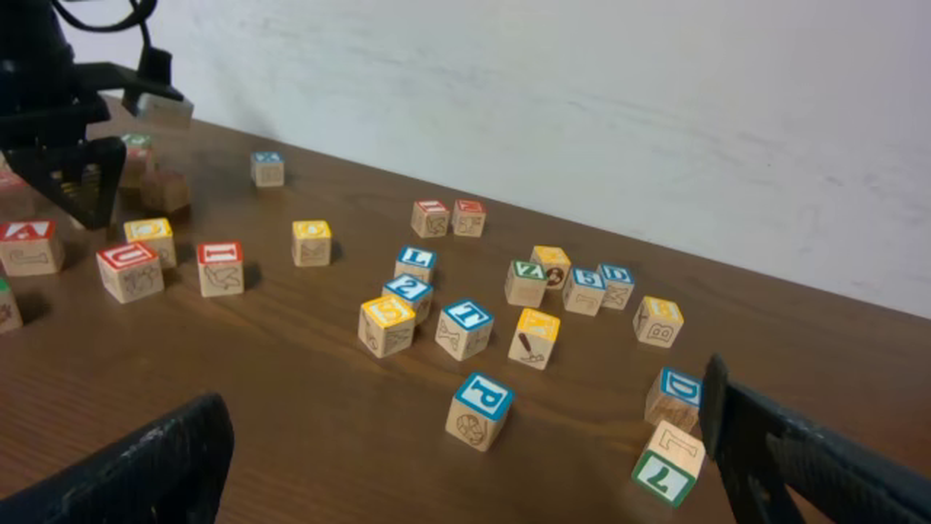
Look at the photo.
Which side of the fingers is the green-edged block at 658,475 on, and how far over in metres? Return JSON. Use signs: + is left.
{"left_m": -0.119}
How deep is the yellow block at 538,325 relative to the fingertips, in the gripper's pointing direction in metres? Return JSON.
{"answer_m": 0.236}
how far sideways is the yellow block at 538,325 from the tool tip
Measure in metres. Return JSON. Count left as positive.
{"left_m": -0.058}
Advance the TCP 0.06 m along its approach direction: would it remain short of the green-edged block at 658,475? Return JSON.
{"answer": true}
